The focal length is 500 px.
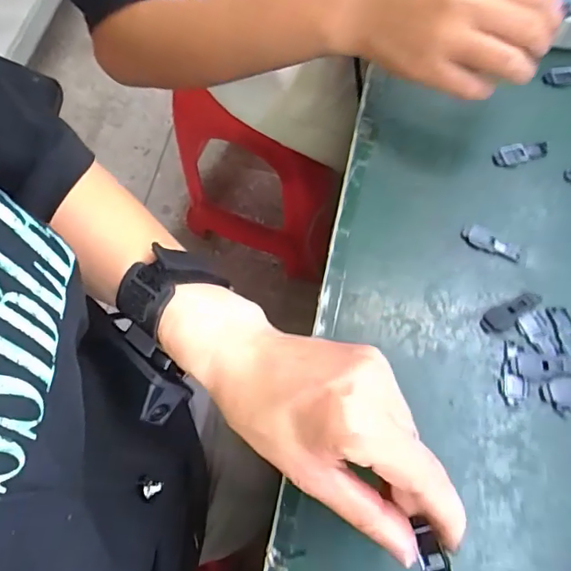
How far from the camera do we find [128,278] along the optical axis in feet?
0.91

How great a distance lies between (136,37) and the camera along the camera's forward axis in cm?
42.5

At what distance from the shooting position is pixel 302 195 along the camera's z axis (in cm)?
86.8

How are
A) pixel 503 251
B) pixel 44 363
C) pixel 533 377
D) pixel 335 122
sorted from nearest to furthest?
pixel 44 363
pixel 533 377
pixel 503 251
pixel 335 122

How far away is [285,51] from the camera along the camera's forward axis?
14.89 inches

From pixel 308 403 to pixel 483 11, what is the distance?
0.25 metres

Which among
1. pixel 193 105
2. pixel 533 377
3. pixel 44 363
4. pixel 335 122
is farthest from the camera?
pixel 193 105

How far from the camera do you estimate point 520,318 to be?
0.32 meters

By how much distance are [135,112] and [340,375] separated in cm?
124.4

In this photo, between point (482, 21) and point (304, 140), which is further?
point (304, 140)

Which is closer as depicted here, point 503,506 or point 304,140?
point 503,506

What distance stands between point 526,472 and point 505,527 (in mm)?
33

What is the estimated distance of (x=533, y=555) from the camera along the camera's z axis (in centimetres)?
27.0

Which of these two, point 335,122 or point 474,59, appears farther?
point 335,122

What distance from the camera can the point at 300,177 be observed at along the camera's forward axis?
2.758 feet

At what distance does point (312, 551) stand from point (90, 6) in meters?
0.48

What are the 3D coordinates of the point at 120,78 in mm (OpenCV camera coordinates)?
(-158, -198, 476)

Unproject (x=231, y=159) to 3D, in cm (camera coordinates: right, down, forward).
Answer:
(-13.2, -30.8, 121.8)

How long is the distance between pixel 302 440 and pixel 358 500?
3.7cm

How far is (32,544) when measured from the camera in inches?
7.61

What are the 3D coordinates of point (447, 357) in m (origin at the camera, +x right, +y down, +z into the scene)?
(0.102, 0.045, 0.313)

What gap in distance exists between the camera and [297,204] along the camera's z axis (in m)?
0.89

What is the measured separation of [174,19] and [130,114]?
0.98 m
